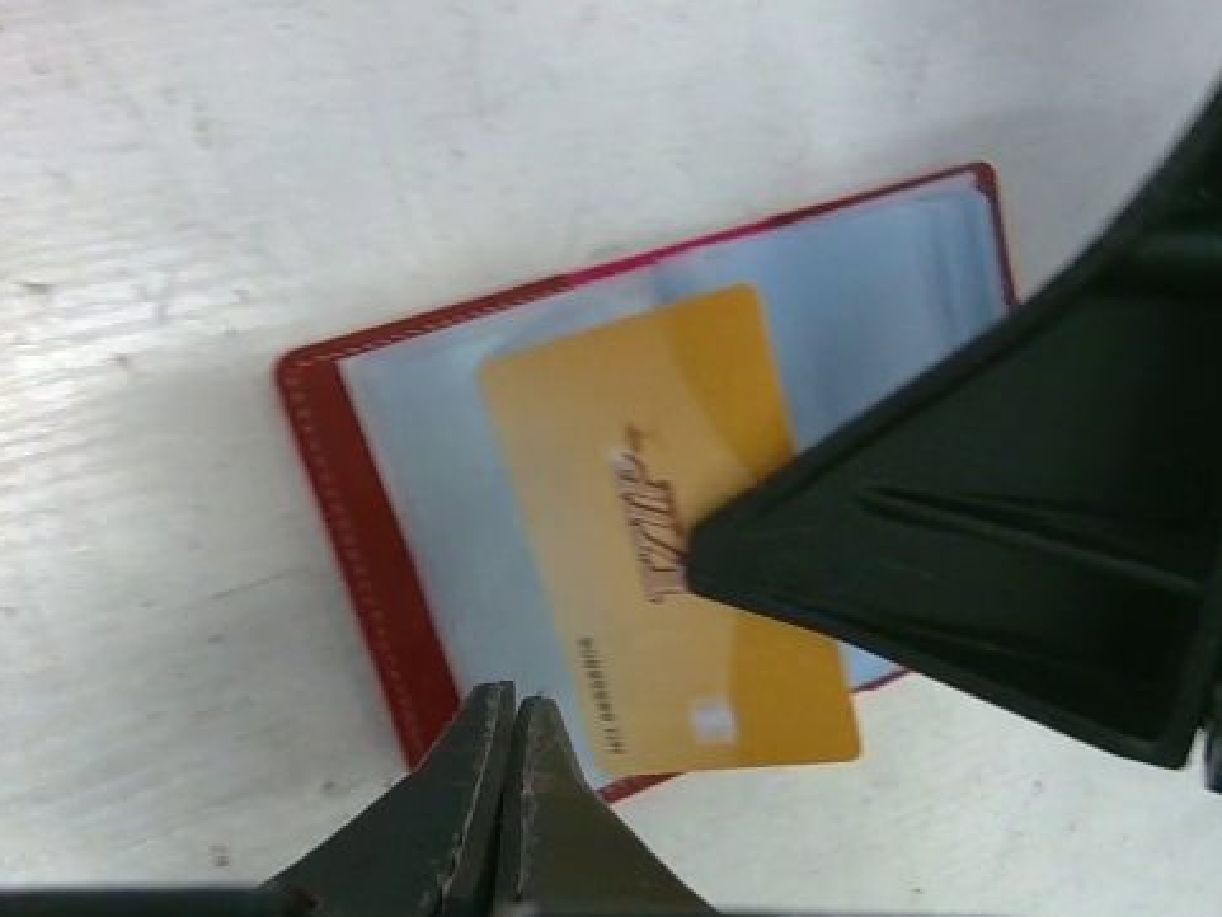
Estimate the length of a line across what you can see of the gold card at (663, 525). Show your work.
True span ≈ 8.3 cm
Edges: (614, 323), (722, 765)
Span in pixels = sqrt((722 - 614)^2 + (765 - 323)^2) = 455 px
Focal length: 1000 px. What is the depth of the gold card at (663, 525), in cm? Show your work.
Depth = focal length * true span / span in pixels = 1000 * 8.3 / 455 = 18.2 cm
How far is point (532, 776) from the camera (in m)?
0.107
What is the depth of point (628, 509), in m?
0.180
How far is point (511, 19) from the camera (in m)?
0.181
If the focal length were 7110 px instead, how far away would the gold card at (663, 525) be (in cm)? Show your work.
Depth = focal length * true span / span in pixels = 7110 * 8.3 / 455 = 129.7 cm
